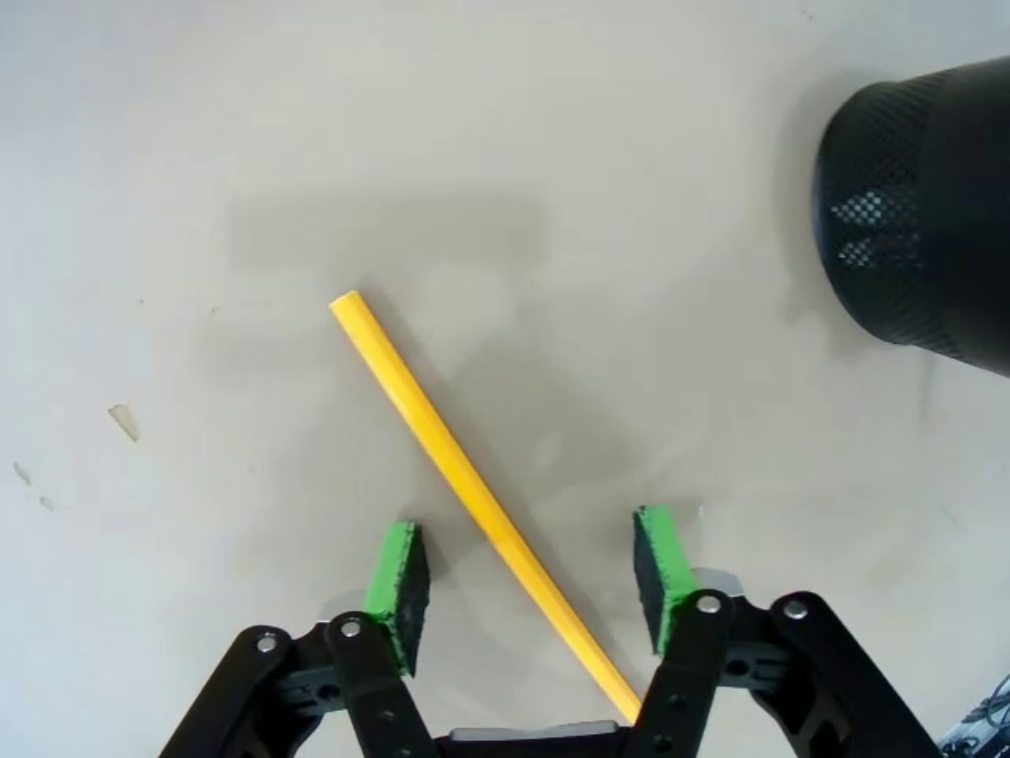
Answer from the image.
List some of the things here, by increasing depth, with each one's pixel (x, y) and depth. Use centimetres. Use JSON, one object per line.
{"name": "black mesh cup", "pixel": [912, 179], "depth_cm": 9.4}
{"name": "yellow pencil", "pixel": [352, 313], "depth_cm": 13.3}

